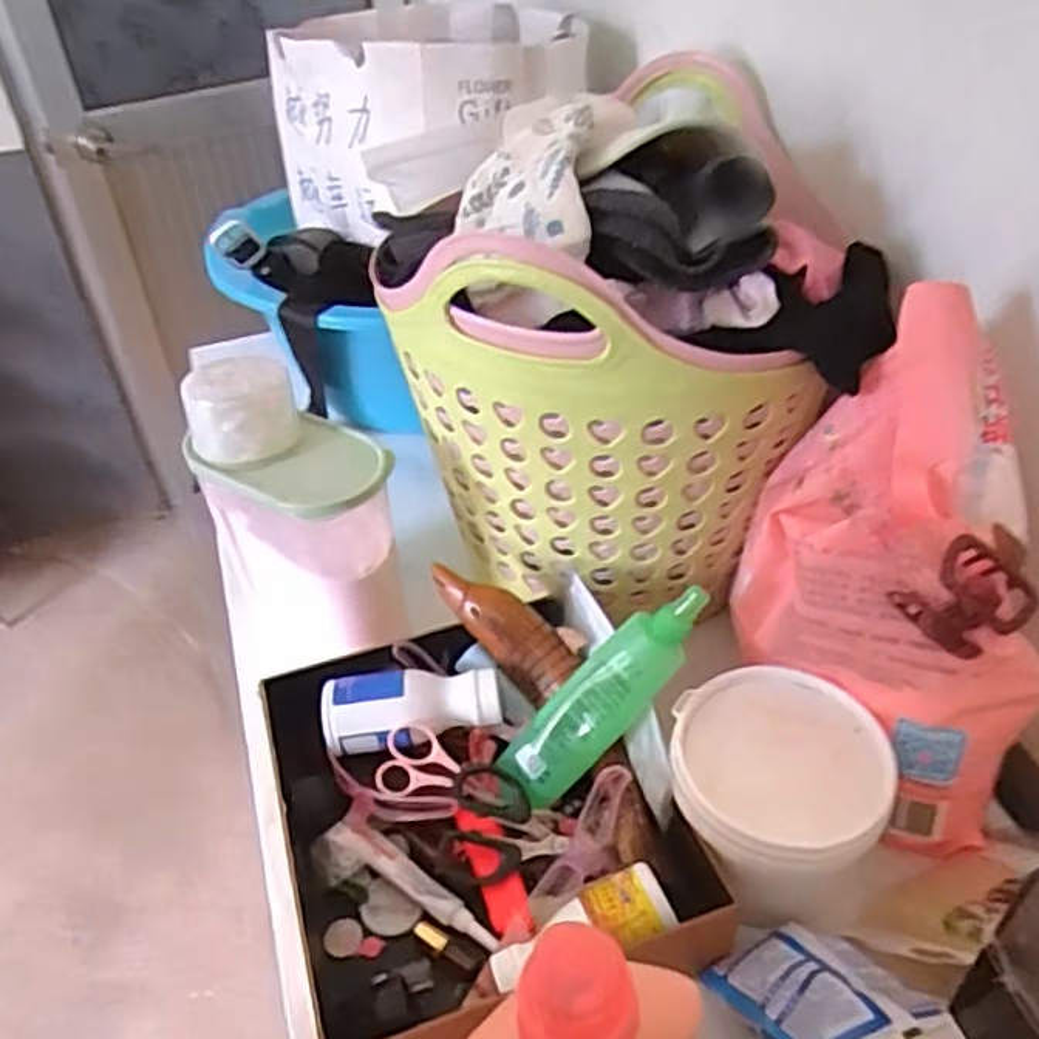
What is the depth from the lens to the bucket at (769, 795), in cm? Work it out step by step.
Edges: (773, 666), (773, 924)
Physical span parallel to the image plane ≈ 16.7 cm
Span in pixels = 924 − 666 = 258 px
Focal length ≈ 890 px
Depth = focal length × physical span / span in pixels = 890 × 16.7 / 258 = 57.6 cm
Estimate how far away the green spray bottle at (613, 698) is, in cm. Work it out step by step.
Edges: (703, 591), (517, 791)
Physical span parallel to the image plane ≈ 18.3 cm
Span in pixels = √((703 − 517)² + (791 − 591)²) = 273 px
Depth = focal length × physical span / span in pixels = 890 × 18.3 / 273 = 59.7 cm
